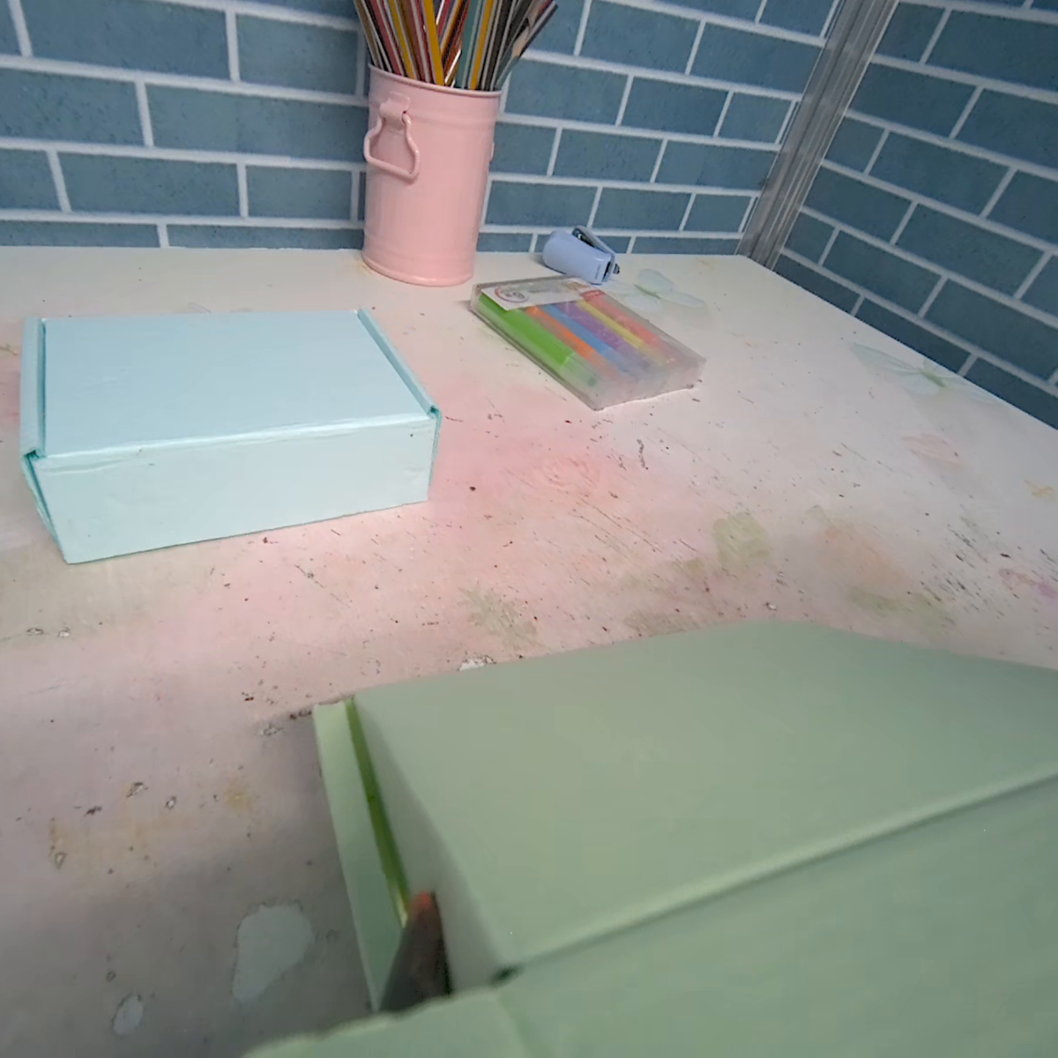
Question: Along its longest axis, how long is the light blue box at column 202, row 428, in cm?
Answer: ~15.3 cm

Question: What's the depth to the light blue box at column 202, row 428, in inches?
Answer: ~8.8 in

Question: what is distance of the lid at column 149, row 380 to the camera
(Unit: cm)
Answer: ~23.8 cm

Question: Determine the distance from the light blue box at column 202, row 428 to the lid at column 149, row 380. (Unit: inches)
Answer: ~1.5 in

